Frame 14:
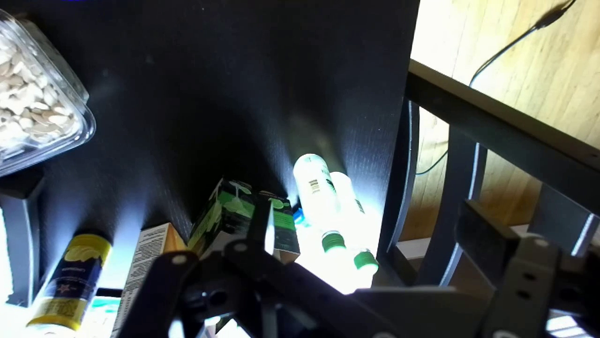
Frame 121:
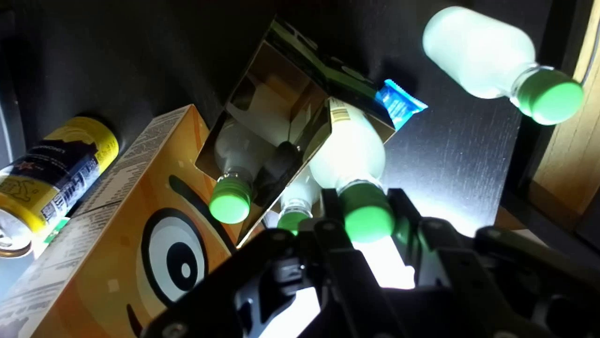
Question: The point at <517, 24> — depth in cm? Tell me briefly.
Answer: Around 31.4 cm.

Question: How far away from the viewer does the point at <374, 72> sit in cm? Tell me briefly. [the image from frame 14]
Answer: That's 43.9 cm.

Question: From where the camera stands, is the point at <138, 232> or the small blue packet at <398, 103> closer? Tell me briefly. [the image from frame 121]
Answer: I'd say the point at <138, 232>.

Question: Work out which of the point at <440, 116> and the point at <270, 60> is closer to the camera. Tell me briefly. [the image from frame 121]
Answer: It's the point at <270, 60>.

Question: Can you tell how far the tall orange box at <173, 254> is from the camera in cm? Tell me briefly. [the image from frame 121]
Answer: The tall orange box at <173, 254> sits about 24.1 cm away.

